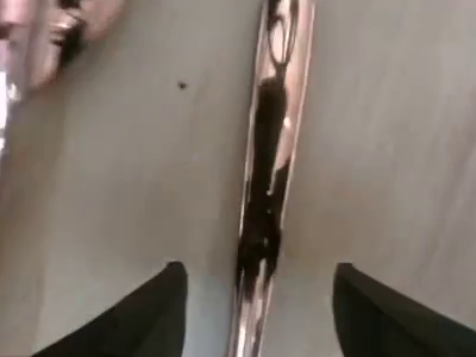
the way the spoon located at (17, 62) has to move sideways to be horizontally centred in the shot: right.
Carrying the copper handle located at (269, 145) to the spoon located at (17, 62) means a horizontal move to the left in the frame.
Sliding the copper handle located at (269, 145) over to the spoon located at (17, 62) would move it in the image in this vertical direction: up.
